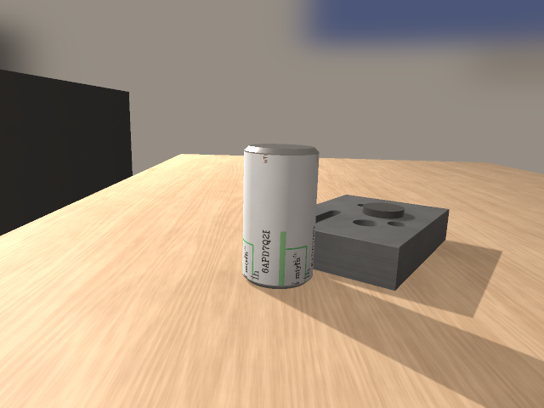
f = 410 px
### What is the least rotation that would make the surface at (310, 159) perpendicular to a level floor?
0 deg.

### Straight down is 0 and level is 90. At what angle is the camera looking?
78 deg.

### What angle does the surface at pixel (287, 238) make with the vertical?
0 deg.

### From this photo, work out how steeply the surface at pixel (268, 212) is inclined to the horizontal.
90 deg.

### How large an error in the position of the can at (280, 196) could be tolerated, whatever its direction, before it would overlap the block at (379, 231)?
0.5 centimeters.

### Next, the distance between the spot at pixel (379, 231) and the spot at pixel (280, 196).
12.2 centimeters.

